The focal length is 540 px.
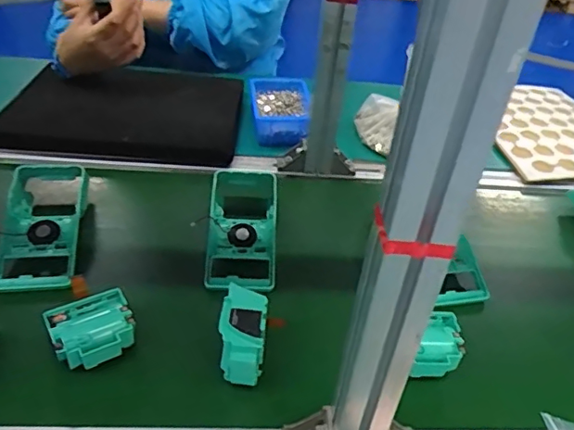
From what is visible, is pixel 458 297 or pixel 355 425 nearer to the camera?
pixel 355 425

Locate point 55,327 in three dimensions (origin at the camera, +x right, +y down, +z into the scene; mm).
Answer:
(-226, 110, 537)

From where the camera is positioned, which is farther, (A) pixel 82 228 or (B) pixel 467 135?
(A) pixel 82 228

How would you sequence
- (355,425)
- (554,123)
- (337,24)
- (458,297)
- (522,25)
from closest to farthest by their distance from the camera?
(522,25)
(355,425)
(458,297)
(337,24)
(554,123)

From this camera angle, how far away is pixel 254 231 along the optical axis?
69.1 centimetres

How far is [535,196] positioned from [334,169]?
1.014 ft

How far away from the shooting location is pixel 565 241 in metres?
0.747

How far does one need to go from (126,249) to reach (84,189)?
0.122m

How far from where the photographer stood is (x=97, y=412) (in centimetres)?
50.4

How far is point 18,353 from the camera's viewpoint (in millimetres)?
556

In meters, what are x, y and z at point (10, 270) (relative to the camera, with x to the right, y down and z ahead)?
(-0.313, 0.063, 0.626)

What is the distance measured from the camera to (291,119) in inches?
34.47

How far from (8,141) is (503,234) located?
76.1 centimetres

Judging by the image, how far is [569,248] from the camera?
28.99 inches

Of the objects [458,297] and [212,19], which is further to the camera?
[212,19]

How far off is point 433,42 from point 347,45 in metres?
0.487

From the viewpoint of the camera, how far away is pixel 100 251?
0.702 meters

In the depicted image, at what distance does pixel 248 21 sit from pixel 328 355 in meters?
0.743

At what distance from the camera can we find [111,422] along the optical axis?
0.498m

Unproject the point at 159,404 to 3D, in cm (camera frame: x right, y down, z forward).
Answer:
(-11.9, 17.8, 51.3)

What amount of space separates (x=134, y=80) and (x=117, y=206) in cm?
34.4

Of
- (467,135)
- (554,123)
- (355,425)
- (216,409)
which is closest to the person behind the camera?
(467,135)

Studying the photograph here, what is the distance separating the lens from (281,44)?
130.6 centimetres
